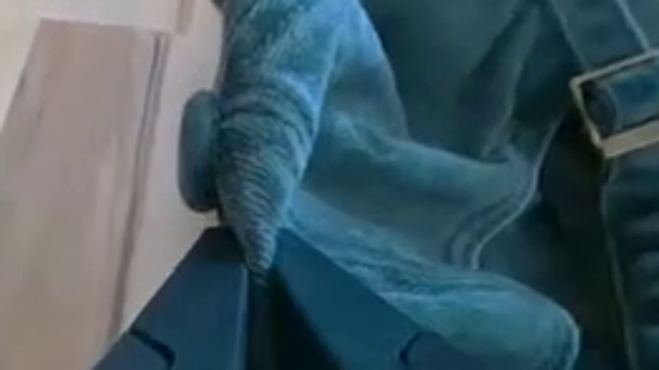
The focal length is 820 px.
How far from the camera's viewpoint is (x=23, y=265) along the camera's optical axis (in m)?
0.19

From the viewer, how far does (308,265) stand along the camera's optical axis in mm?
94

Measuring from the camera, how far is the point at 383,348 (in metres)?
0.07

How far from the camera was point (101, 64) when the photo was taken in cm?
21.9

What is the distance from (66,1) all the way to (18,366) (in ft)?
0.36

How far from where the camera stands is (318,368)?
0.08 meters

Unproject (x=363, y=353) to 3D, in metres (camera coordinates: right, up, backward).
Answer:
(0.002, -0.014, -0.073)

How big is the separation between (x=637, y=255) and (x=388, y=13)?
0.233 ft

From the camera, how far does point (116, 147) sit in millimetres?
205

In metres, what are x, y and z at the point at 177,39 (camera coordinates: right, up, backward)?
(-0.043, 0.041, -0.225)

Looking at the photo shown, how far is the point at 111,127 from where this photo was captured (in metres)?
0.21

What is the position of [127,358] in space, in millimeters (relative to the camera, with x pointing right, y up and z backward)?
(-17, -15, -68)

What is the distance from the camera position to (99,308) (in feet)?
0.60

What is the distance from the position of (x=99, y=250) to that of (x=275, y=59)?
0.09 metres

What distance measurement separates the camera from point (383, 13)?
0.18 m
